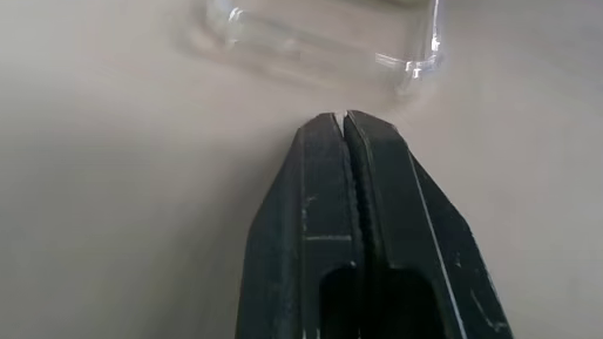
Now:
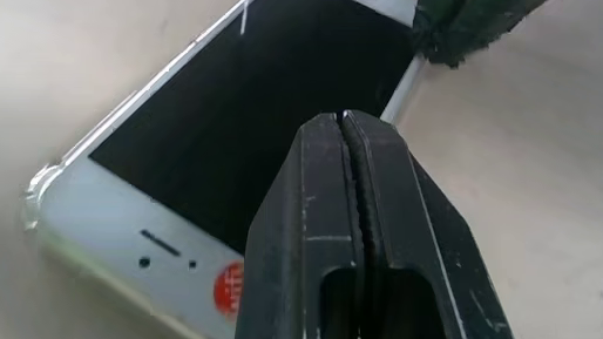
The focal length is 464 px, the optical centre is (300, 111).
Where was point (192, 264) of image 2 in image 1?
moved
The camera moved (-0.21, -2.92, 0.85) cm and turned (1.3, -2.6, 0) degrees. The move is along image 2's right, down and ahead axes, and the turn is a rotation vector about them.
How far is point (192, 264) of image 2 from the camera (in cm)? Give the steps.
Same point in image 1: it moved, so can't triangulate
Depth by eye ≈ 9.5 cm
